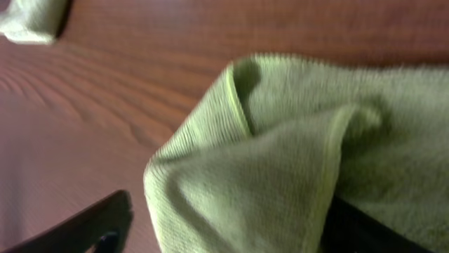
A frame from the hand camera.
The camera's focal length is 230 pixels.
| the cloth @ 306,130 side relative to gripper (left/right) | Right |
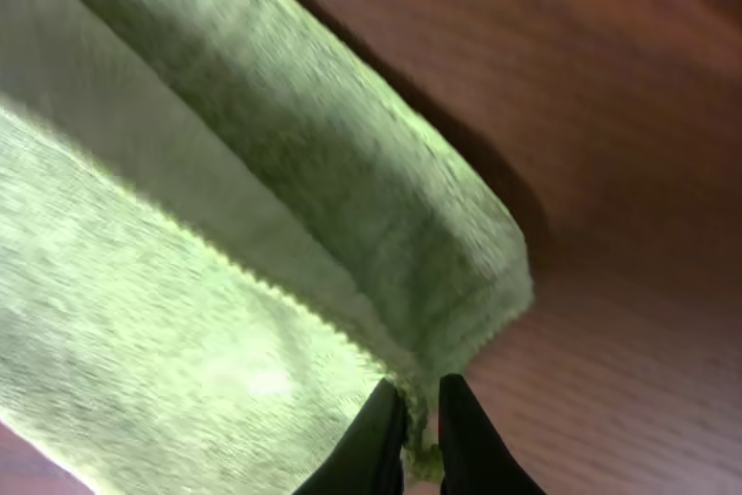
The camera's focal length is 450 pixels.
| the light-green microfibre cloth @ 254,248 side relative to gripper (left/right) | Left |
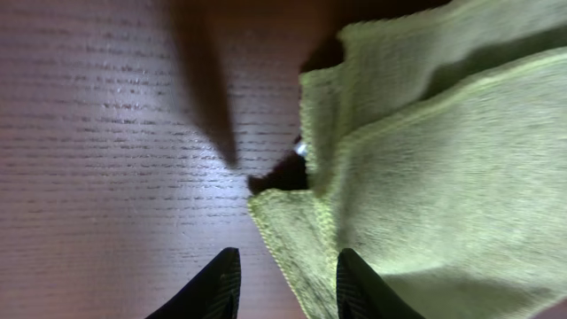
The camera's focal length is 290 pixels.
| the cloth @ 434,116 side relative to gripper (left/right) | Right |
